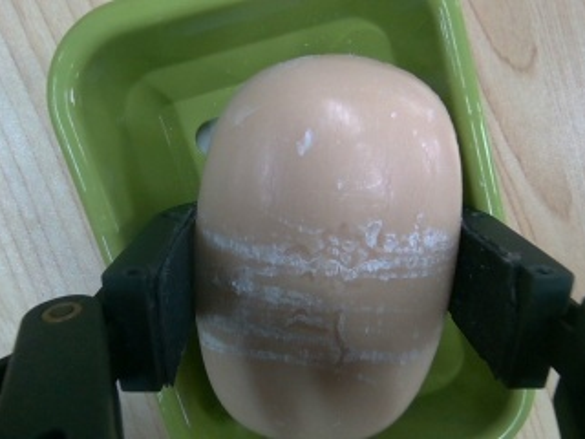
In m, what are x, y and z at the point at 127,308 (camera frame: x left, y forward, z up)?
(0.029, 0.069, -0.015)

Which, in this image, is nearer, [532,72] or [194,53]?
[194,53]

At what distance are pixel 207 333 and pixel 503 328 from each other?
2.41 inches

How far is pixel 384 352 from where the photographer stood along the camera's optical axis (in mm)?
81

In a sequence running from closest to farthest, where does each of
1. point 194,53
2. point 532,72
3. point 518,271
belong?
1. point 518,271
2. point 194,53
3. point 532,72

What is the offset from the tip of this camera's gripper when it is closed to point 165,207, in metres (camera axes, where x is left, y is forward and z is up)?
(0.047, 0.002, 0.012)

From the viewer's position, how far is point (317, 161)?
7.4cm

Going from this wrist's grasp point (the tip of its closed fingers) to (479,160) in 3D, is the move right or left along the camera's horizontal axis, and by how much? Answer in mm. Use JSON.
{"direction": "right", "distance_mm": 38}

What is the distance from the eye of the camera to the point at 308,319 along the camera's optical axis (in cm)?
7.9

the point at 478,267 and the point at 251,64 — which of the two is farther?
the point at 251,64

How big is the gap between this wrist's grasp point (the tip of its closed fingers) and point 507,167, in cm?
6.7

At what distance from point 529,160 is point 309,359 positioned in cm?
10.0

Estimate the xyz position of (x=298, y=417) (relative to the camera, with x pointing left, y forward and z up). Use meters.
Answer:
(-0.001, 0.086, -0.043)

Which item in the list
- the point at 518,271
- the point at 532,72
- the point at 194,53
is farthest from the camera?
the point at 532,72

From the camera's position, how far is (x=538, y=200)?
13.0 centimetres

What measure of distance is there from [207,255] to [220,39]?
0.179 feet

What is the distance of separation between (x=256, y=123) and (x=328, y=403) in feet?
0.20

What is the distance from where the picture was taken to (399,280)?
7.9cm

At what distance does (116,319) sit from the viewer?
2.73 inches

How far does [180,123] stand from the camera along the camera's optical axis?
4.52 inches

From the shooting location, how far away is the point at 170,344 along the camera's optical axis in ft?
0.24

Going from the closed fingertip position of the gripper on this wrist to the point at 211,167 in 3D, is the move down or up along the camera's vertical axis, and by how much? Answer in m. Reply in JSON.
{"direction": "up", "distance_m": 0.019}

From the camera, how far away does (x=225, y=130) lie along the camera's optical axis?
0.268 ft

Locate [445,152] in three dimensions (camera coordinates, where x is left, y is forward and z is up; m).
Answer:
(-0.031, 0.080, 0.013)

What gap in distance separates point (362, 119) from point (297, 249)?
0.091ft

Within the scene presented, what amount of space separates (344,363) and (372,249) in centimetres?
2.5

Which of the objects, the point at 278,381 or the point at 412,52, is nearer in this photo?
the point at 278,381
